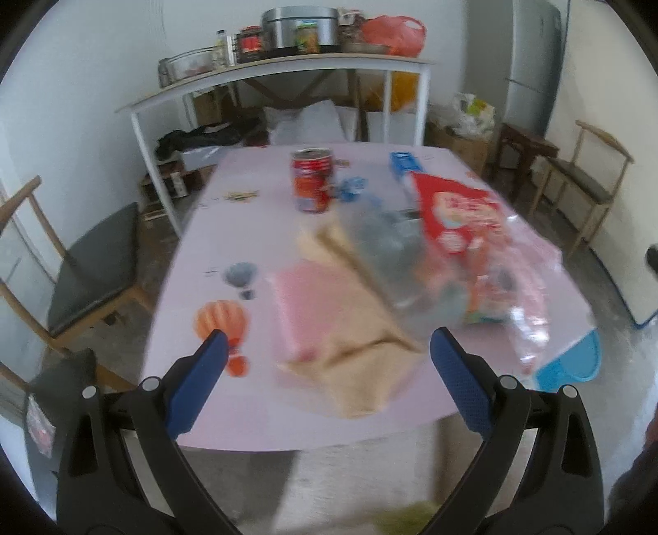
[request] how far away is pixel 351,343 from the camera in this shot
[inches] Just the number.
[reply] 8.1
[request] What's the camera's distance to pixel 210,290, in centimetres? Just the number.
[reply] 28.3
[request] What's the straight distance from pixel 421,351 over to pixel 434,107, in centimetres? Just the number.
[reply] 190.5
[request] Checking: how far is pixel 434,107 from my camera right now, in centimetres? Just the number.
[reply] 150.4
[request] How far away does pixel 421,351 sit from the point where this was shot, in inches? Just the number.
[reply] 8.7
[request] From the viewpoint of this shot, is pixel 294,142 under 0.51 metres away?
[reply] no
